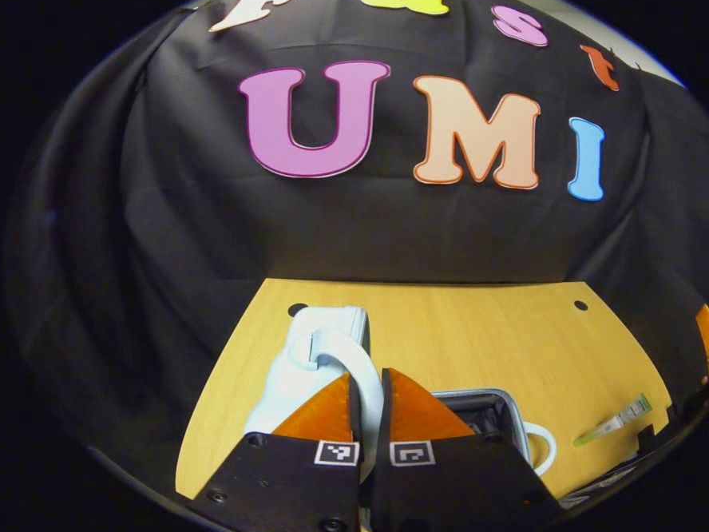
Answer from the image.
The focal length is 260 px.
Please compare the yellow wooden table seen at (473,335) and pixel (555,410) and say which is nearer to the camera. pixel (555,410)
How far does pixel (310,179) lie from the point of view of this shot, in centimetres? approx. 52.3 cm
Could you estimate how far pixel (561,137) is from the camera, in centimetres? approx. 42.2 cm
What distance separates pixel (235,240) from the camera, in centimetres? approx. 63.1 cm
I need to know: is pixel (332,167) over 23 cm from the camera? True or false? true
